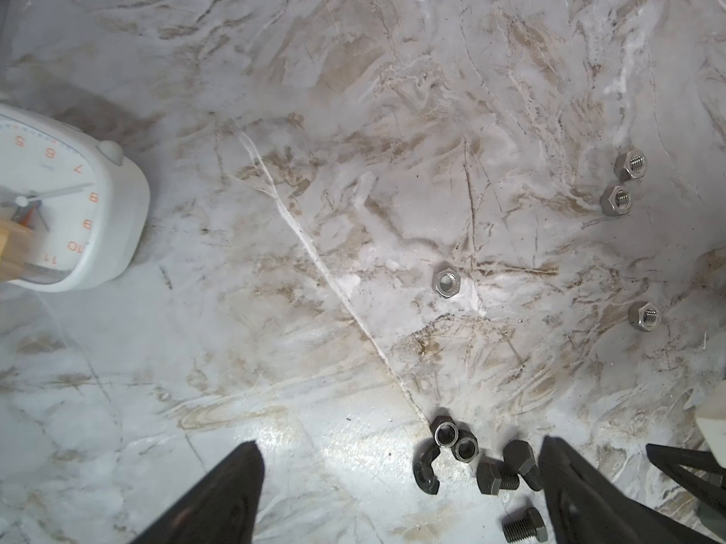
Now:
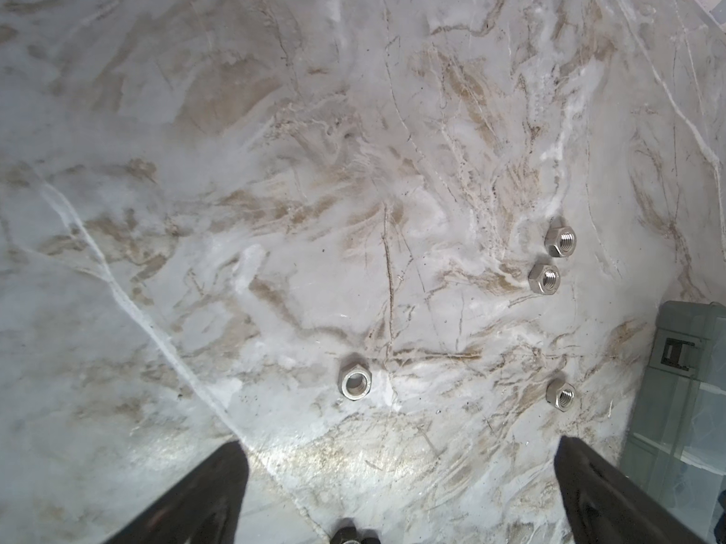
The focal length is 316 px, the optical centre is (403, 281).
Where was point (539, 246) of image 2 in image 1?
[608, 172]
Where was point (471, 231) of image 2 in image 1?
[541, 159]
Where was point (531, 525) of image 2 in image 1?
[623, 452]
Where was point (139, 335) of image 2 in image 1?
[293, 237]
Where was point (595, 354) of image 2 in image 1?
[680, 280]
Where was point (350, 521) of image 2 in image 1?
[446, 411]
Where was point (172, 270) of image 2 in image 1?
[314, 190]
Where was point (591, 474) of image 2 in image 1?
on the gripper
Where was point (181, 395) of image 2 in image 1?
[318, 284]
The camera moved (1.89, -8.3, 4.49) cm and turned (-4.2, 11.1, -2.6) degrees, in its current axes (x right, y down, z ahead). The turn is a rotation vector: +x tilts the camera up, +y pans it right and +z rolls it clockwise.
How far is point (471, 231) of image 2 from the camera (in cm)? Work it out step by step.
Match in image 1: (541, 159)
Lens distortion: small, but non-square pixels can throw off triangulation
Depth by eye ≈ 25.1 cm
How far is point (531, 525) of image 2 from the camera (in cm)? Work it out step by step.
Match in image 1: (623, 452)
Lens distortion: small, but non-square pixels can throw off triangulation
Depth by eye ≈ 30.4 cm
